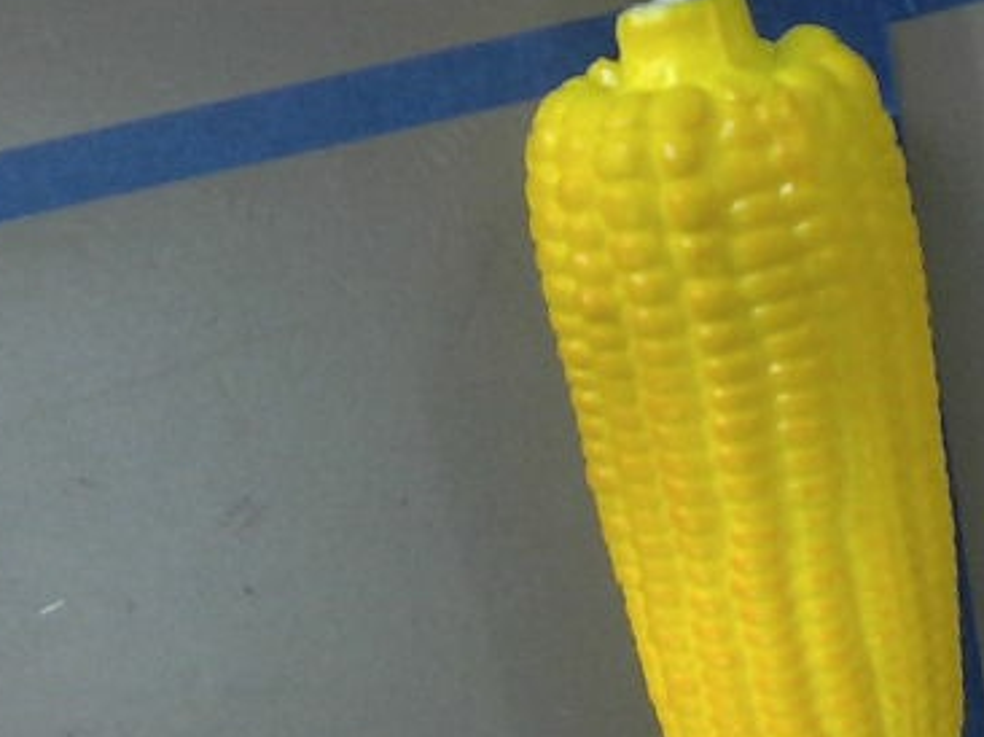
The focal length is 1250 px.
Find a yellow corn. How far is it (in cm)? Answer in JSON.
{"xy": [721, 227], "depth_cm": 14.8}
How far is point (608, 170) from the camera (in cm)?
14.9
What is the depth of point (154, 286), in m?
0.190
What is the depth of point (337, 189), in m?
0.188
